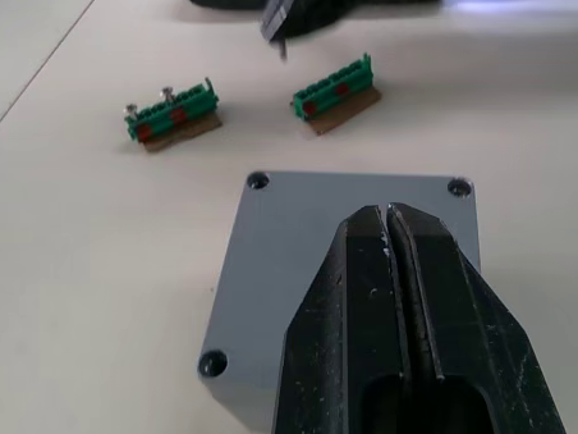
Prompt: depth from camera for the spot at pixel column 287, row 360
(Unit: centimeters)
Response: Approximately 6 centimeters.

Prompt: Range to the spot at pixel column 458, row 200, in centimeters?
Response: Approximately 16 centimeters.

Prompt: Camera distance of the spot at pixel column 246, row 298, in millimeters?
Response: Approximately 157 millimeters.

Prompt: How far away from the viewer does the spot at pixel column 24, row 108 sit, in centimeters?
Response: Approximately 31 centimeters.

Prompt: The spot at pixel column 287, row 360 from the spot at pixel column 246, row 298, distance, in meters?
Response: Approximately 0.10 meters.

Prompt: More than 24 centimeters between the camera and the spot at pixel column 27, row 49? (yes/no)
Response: Yes.

